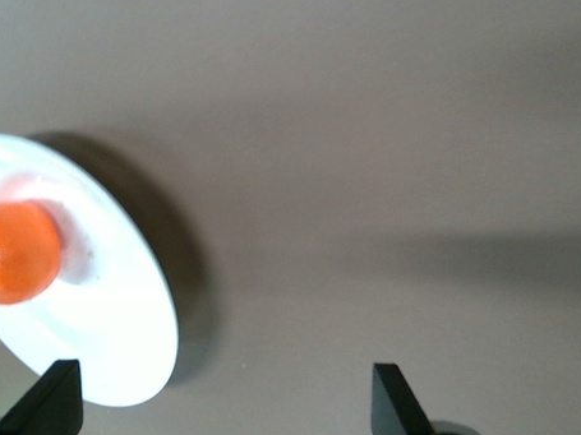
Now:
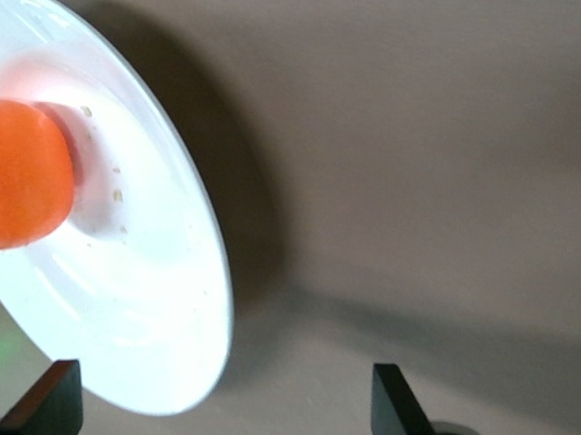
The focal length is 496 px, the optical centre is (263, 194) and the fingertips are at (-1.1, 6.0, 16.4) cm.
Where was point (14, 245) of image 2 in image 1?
[24, 299]
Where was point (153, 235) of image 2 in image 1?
[117, 274]
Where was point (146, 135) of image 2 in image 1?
[102, 209]
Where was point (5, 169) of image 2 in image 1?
[15, 246]
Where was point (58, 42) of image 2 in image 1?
[38, 162]
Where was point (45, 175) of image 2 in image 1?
[40, 247]
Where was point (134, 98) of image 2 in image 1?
[89, 188]
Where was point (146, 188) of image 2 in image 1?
[108, 244]
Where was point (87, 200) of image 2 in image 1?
[70, 261]
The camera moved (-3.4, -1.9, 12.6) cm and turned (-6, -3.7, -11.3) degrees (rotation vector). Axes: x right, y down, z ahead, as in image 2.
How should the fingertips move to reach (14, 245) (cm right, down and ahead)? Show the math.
Same point in image 1: (24, 299)
Lens distortion: small
With the camera's turn undone = (24, 299) rotated by (6, 3.7, 11.3) degrees = (54, 200)
Shift in y = 200 - 245 = -45 px
Pixels from centre = 200 - 194 = 6 px
Depth = (focal length · move down - pixels from centre · move ahead) / shift = (496 · (-1.9) - 6 · 12.6) / (-45) = (-942.4 - 75.6) / (-45) = -1018 / (-45) = 22.6 cm
Right of the camera = (x - centre x) · depth / focal length = (14 - 263) · 22.6 / 496 = -11.3 cm
Down from the camera = (y - centre y) · depth / focal length = (245 - 194) · 22.6 / 496 = 2.3 cm
From the fingertips = (right, down, depth) - fingertips = (-11.3, 2.3, 22.6) - (-1.1, 6.0, 16.4) = (-10.2, -3.7, 6.2) cm
Between the fingers? no
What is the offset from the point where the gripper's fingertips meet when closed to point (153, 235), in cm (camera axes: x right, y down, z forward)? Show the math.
Same point in image 1: (117, 274)
Lens distortion: small
With the camera's turn undone = (117, 274) rotated by (6, 3.7, 11.3) degrees = (145, 195)
Shift in y = 195 - 235 = -40 px
Pixels from centre = 195 - 194 = 1 px
Depth = (focal length · move down - pixels from centre · move ahead) / shift = (496 · (-1.9) - 1 · 12.6) / (-40) = (-942.4 - 12.6) / (-40) = -955 / (-40) = 23.9 cm
Right of the camera = (x - centre x) · depth / focal length = (153 - 263) · 23.9 / 496 = -5.3 cm
Down from the camera = (y - centre y) · depth / focal length = (235 - 194) · 23.9 / 496 = 2.0 cm
From the fingertips = (right, down, depth) - fingertips = (-5.3, 2.0, 23.9) - (-1.1, 6.0, 16.4) = (-4.2, -4.0, 7.5) cm
Between the fingers? no
